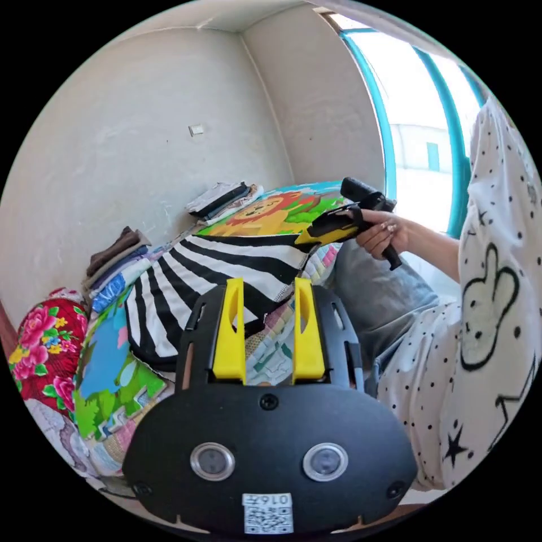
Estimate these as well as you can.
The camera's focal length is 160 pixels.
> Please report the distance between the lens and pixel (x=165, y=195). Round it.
Around 91 centimetres
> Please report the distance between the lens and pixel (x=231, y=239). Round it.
Around 49 centimetres
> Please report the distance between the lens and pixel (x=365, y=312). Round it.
Around 41 centimetres
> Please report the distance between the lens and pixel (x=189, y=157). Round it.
Around 93 centimetres
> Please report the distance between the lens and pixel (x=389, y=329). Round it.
Around 33 centimetres
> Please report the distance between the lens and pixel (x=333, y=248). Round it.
Around 45 centimetres
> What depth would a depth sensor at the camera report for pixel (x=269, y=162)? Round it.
Around 151 centimetres
